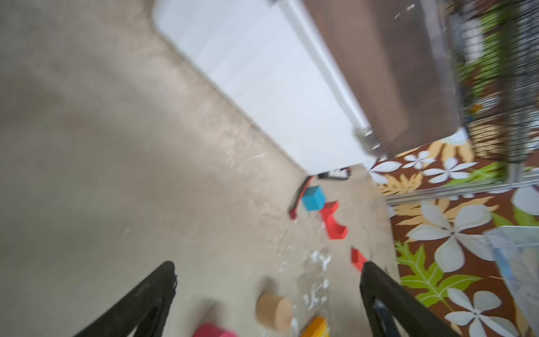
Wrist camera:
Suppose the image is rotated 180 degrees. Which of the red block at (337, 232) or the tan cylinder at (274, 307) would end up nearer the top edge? the tan cylinder
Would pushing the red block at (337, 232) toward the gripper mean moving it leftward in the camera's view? yes
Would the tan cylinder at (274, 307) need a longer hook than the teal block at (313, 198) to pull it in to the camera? no
